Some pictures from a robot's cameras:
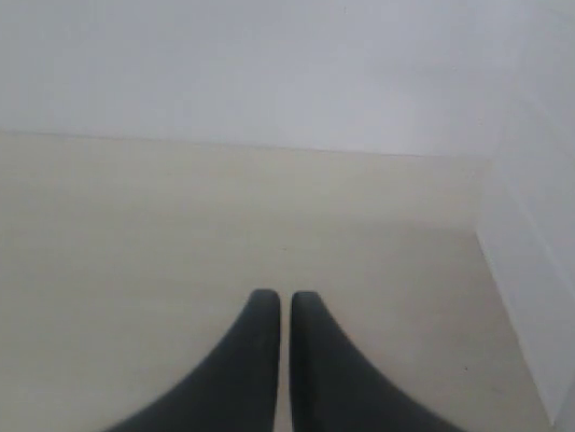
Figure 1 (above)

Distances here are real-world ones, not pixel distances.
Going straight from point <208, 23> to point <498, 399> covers 40.9 centimetres.
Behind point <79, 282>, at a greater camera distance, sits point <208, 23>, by 13.5 centimetres.
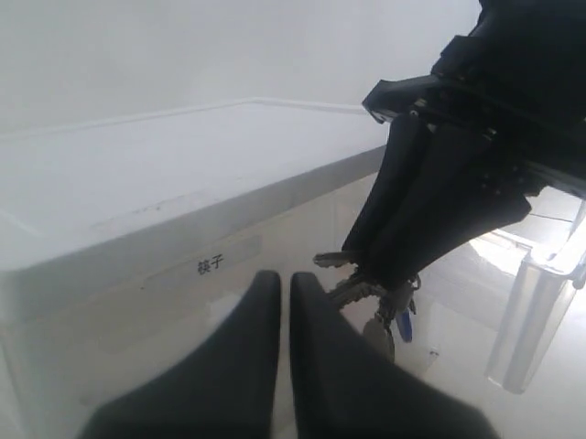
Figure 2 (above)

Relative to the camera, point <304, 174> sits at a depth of 23.4 centimetres.
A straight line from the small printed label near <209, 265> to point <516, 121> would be 13.5 centimetres long.
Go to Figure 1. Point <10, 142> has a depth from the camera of 57.2 centimetres.
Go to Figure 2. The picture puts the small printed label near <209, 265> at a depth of 20.1 centimetres.
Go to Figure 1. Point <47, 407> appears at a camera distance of 29.2 centimetres.
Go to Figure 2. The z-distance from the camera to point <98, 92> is 51.8 centimetres.
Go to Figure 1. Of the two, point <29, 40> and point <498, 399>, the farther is point <29, 40>.
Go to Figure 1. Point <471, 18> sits 49.9 centimetres from the camera.
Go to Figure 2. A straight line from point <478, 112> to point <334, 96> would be 69.4 centimetres long.
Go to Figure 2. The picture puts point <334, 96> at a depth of 84.2 centimetres.
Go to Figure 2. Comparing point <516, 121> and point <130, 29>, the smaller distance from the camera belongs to point <516, 121>.
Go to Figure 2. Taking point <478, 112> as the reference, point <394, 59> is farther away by 77.8 centimetres.
